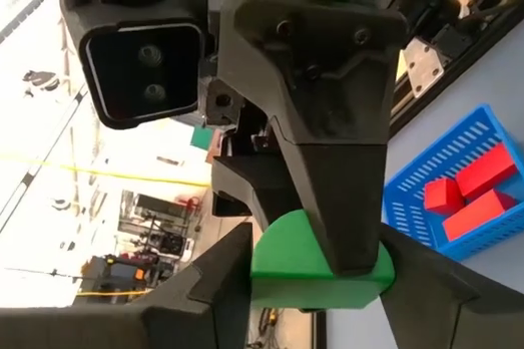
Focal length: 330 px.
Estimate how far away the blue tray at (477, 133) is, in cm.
32.1
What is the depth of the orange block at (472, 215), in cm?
29.3
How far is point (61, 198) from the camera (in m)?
3.983
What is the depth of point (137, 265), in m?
2.824
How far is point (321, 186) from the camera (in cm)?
9.1
